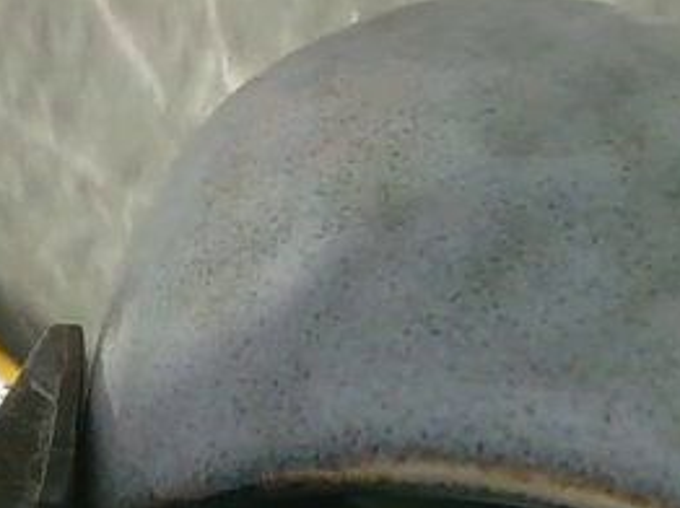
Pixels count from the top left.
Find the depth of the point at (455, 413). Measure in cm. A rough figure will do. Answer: 8 cm.
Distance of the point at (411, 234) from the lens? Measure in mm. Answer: 92 mm.
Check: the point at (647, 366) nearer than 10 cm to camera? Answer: Yes.
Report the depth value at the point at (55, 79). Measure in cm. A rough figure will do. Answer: 29 cm.
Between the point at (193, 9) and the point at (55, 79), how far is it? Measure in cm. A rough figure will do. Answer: 5 cm.
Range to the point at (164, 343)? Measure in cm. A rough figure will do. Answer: 10 cm.
